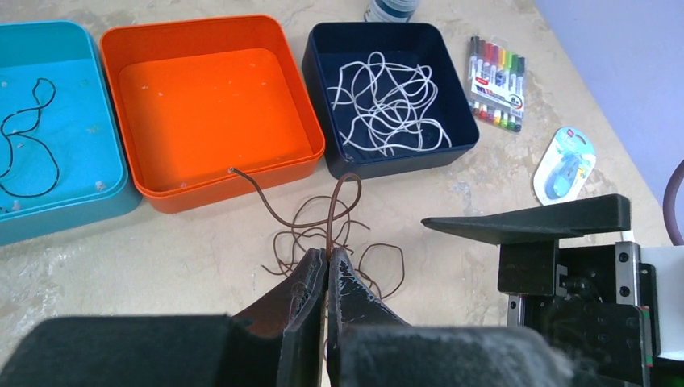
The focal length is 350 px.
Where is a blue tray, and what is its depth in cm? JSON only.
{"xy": [48, 48], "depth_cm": 34.6}
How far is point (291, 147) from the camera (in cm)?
41.2
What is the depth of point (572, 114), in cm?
57.4
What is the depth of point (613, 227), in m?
0.196
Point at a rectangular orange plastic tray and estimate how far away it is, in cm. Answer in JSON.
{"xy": [214, 110], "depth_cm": 39.9}
